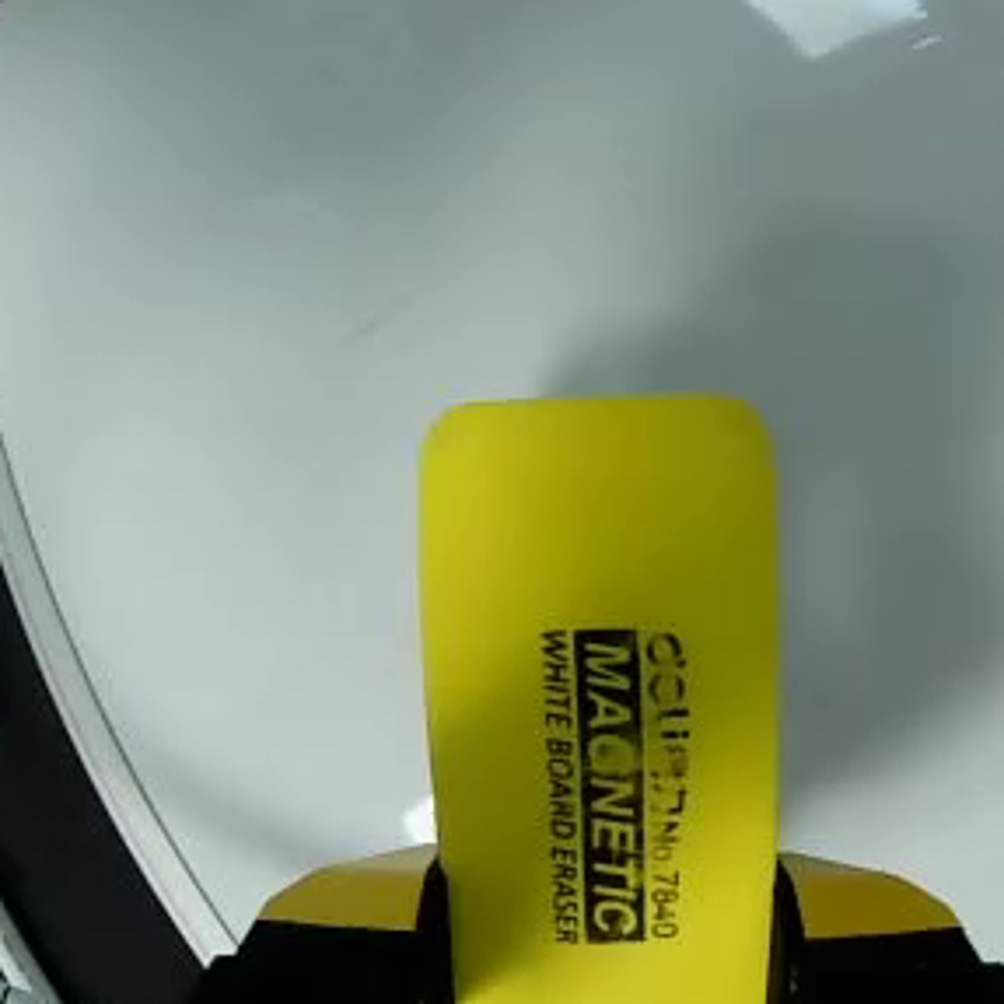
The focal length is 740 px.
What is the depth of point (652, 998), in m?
0.09
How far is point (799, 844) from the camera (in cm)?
14.6
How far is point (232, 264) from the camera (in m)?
0.16
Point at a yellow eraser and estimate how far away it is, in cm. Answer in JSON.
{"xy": [596, 533], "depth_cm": 8.9}
